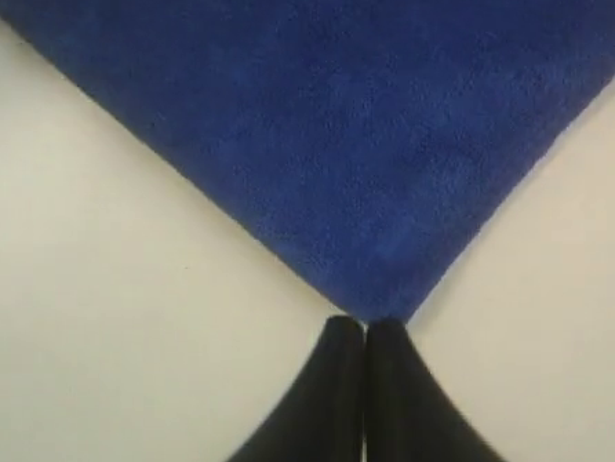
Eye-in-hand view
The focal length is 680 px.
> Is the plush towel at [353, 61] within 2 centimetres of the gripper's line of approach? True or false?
false
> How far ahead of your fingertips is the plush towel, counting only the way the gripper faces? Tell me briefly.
Around 11.6 centimetres to go.
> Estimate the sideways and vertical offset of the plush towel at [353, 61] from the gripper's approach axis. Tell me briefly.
It's 0.1 centimetres left and 3.5 centimetres up.
